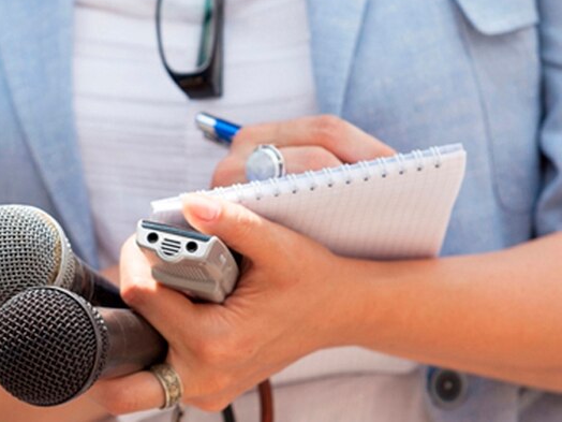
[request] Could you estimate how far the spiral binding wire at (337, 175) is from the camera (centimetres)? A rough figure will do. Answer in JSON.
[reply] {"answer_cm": 81}
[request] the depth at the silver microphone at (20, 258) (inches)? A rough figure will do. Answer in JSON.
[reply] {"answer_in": 30}
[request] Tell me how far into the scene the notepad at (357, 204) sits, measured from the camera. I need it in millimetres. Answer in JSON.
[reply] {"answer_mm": 834}
